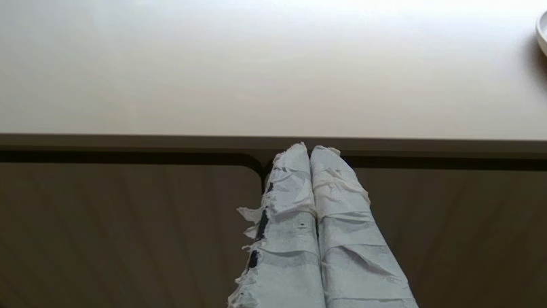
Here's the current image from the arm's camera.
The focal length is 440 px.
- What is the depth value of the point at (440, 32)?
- About 20.2 inches.
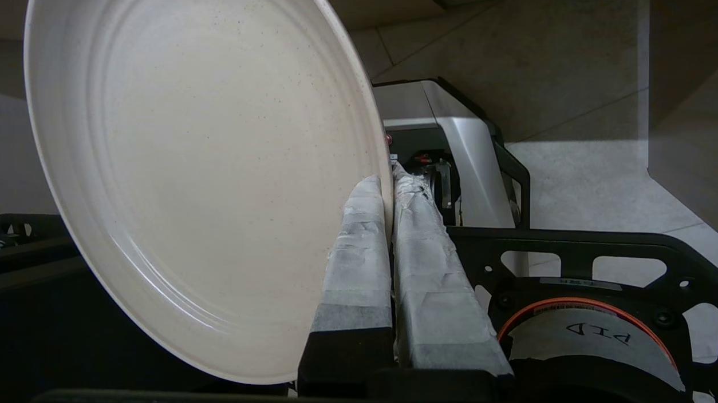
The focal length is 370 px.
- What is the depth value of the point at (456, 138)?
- About 31.5 inches.
